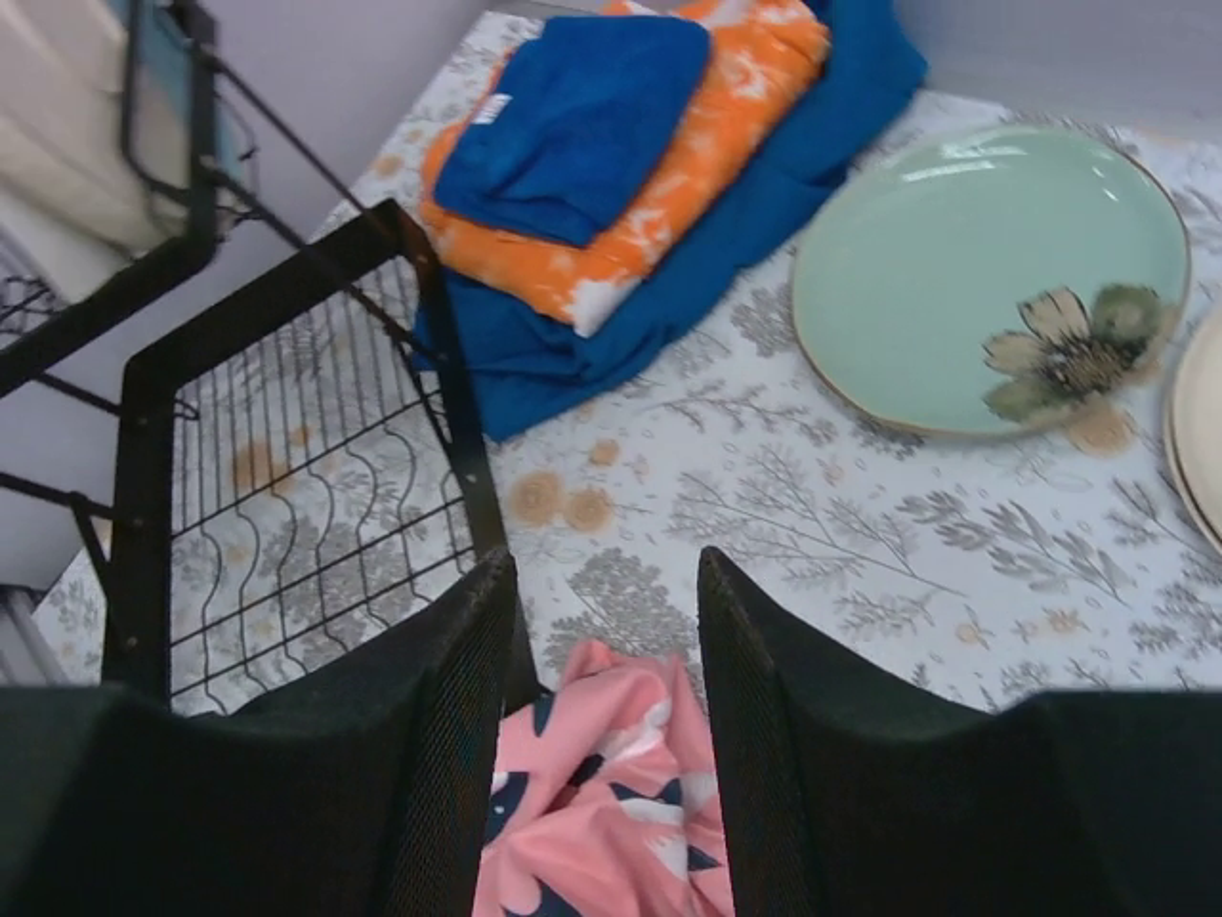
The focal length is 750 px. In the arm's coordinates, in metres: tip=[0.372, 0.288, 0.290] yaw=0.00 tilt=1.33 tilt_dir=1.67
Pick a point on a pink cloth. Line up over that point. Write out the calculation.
Pink cloth: at (604, 816)
Going straight down, the gripper lands at: (824, 719)
Error right in the image ≈ -0.086 m
Error up in the image ≈ -0.045 m
Image right, in the arm's axes = (cos(yaw), sin(yaw)) = (cos(0.00), sin(0.00)) = (1.000, 0.000)
Image up, in the arm's axes = (-sin(yaw), cos(yaw)) = (0.000, 1.000)
Move = error right * image right + error up * image up = -0.086 * (1.000, 0.000) + (-0.045) * (0.000, 1.000) = (-0.086, -0.045) m
Goal = tip + move = (0.372, 0.288) + (-0.086, -0.045) = (0.286, 0.243) m
Distance to move = sqrt((-0.086)^2 + (-0.045)^2) = 0.097 m
Lined up before moving (within 0.02 m)? 0.097 >= 0.02, so no
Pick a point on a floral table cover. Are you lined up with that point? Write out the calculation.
Floral table cover: at (1016, 568)
Going straight down, the gripper lands at: (824, 719)
Error right in the image ≈ 0.102 m
Error up in the image ≈ 0.065 m
Image right, in the arm's axes = (cos(yaw), sin(yaw)) = (cos(0.00), sin(0.00)) = (1.000, 0.000)
Image up, in the arm's axes = (-sin(yaw), cos(yaw)) = (0.000, 1.000)
Move = error right * image right + error up * image up = 0.102 * (1.000, 0.000) + 0.065 * (0.000, 1.000) = (0.102, 0.065) m
Goal = tip + move = (0.372, 0.288) + (0.102, 0.065) = (0.474, 0.353) m
Distance to move = sqrt(0.102^2 + 0.065^2) = 0.121 m
Lined up (within 0.02 m)? 0.121 >= 0.02, so no
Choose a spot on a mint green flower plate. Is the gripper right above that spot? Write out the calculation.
Mint green flower plate: at (986, 281)
Going straight down, the gripper lands at: (824, 719)
Error right in the image ≈ 0.119 m
Error up in the image ≈ 0.226 m
Image right, in the arm's axes = (cos(yaw), sin(yaw)) = (cos(0.00), sin(0.00)) = (1.000, 0.000)
Image up, in the arm's axes = (-sin(yaw), cos(yaw)) = (0.000, 1.000)
Move = error right * image right + error up * image up = 0.119 * (1.000, 0.000) + 0.226 * (0.000, 1.000) = (0.119, 0.226) m
Goal = tip + move = (0.372, 0.288) + (0.119, 0.226) = (0.491, 0.514) m
Distance to move = sqrt(0.119^2 + 0.226^2) = 0.255 m
Lined up (within 0.02 m)? 0.255 >= 0.02, so no
